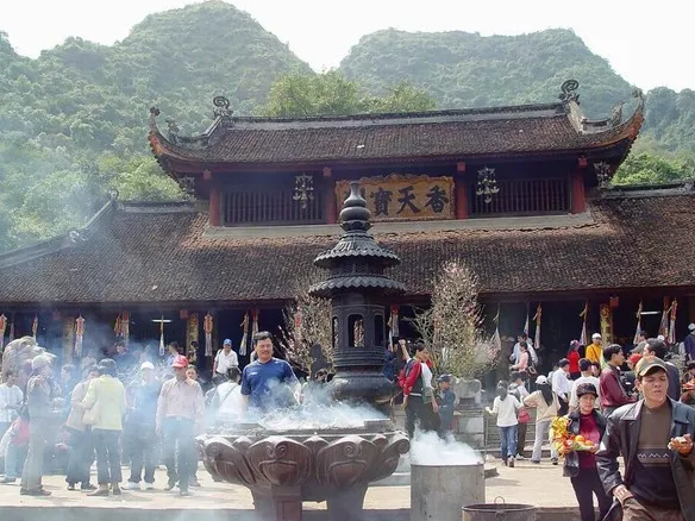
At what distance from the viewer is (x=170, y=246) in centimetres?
2270

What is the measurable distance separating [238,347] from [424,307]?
17.2ft

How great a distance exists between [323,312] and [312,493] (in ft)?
42.8

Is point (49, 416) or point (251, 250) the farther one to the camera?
point (251, 250)

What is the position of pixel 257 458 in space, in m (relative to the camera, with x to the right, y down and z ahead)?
(-0.64, 1.41, 5.83)

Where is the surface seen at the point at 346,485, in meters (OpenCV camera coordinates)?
(0.00, 1.66, 6.03)

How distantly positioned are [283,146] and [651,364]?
2018 cm

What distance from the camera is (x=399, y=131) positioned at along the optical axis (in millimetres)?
24782

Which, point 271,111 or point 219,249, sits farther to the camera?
point 271,111

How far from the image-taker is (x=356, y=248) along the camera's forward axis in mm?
8650

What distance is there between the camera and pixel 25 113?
6370cm

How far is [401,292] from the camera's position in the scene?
887cm

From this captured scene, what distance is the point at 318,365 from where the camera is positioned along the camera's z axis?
13.3m

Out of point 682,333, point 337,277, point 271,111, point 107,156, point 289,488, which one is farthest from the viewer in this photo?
point 107,156

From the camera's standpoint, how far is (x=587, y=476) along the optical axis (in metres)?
6.10

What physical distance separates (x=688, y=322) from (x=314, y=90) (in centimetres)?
3293

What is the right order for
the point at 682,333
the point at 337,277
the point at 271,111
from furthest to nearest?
the point at 271,111
the point at 682,333
the point at 337,277

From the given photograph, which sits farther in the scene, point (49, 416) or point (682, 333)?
point (682, 333)

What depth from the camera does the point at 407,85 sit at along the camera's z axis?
173ft

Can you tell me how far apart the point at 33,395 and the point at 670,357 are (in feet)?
42.9

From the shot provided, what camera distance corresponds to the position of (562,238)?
69.9ft

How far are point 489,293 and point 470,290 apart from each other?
0.60m

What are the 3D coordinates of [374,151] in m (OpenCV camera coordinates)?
(0.74, -3.02, 22.81)
